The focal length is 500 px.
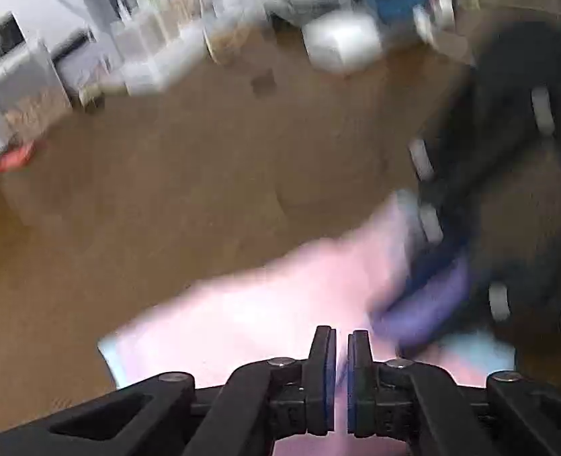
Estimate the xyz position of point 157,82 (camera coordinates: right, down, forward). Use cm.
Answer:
(-15.6, -17.8, 59.6)

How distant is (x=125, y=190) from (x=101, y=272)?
0.101m

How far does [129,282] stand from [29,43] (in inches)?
17.69

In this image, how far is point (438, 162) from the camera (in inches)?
7.47

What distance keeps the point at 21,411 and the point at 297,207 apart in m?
0.226

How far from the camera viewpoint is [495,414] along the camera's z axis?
86 mm

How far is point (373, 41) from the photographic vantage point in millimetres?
445

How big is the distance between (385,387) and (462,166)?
10.4cm

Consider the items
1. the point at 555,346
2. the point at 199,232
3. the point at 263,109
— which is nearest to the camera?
the point at 555,346

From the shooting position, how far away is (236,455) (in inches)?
2.69

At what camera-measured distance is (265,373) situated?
106mm

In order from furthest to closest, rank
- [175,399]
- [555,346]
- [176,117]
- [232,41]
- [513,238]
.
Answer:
[232,41] > [176,117] > [513,238] > [555,346] > [175,399]

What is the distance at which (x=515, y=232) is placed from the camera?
245mm

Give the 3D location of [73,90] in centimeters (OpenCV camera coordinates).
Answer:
(-31.2, -20.0, 68.5)

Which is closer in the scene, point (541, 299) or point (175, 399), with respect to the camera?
point (175, 399)

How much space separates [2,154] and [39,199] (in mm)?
235

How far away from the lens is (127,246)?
0.365 meters

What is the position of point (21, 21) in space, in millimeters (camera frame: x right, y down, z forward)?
(-407, -308, 652)

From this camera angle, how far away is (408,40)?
45.8 cm

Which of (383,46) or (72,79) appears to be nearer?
(383,46)

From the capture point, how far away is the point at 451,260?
18.2cm

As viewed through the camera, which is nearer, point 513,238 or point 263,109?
point 513,238

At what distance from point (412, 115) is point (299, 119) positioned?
0.097m
